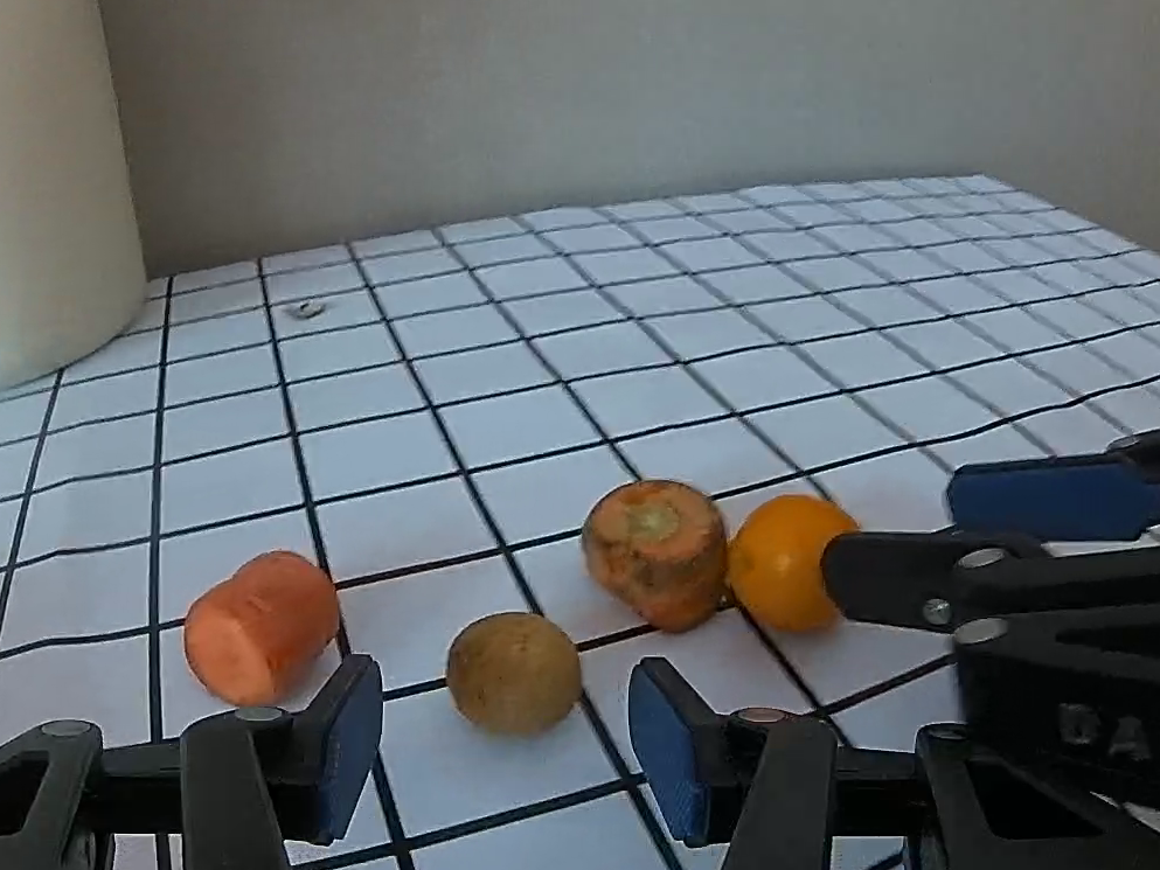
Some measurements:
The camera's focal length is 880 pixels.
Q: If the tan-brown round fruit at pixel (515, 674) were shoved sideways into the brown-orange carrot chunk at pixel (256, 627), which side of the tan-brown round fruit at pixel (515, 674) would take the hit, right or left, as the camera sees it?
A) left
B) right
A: A
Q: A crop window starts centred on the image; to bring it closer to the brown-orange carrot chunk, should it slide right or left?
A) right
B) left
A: B
